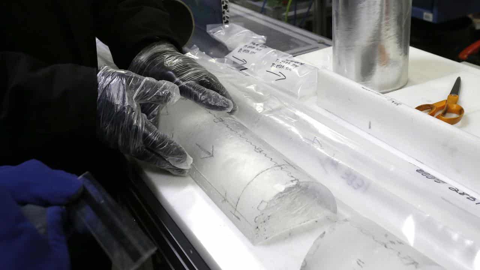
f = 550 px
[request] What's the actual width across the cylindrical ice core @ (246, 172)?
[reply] 11.5 cm
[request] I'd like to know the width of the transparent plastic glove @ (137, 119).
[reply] 14.0 cm
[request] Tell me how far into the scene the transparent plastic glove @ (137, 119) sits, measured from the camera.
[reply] 85.7 cm
